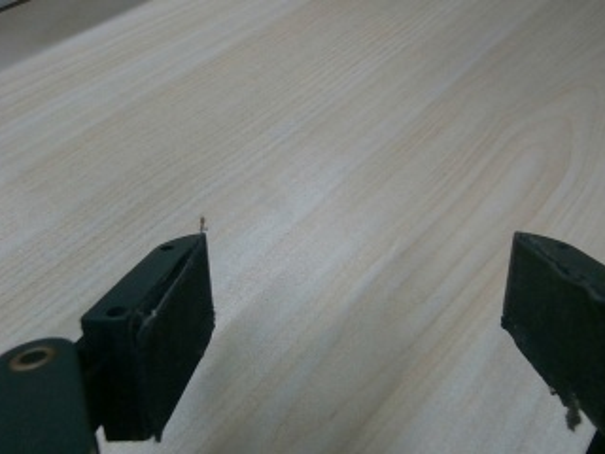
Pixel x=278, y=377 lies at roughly 11.7 cm from the camera.
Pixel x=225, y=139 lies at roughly 15.6 cm from the camera.
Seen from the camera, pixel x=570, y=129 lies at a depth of 17.1 cm.
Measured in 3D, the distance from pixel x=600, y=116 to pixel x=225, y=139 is 16.5 cm.
